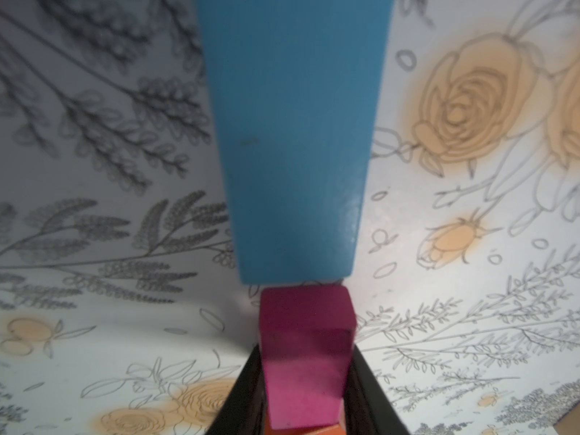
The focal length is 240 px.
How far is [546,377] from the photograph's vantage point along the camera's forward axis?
132 millimetres

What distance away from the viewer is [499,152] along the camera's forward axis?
6.1 cm

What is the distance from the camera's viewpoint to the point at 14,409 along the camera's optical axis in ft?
0.34

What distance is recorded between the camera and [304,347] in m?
0.07

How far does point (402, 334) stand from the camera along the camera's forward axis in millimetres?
99

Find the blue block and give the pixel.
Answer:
(295, 131)

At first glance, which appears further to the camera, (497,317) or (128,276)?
(497,317)

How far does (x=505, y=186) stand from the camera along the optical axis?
67 mm

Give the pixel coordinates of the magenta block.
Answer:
[306,313]

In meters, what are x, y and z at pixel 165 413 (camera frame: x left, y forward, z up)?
(0.057, 0.115, -0.083)

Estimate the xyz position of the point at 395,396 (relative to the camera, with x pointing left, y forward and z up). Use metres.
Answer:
(-0.056, 0.127, -0.088)

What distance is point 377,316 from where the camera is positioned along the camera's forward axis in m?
0.09

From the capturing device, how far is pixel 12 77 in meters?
0.05

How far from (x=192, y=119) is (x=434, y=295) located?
0.311ft

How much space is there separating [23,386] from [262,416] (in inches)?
3.56

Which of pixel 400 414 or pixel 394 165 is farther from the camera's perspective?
pixel 400 414

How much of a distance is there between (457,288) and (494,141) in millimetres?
52

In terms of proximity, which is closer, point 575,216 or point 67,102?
point 67,102

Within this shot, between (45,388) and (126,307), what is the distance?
0.187 feet
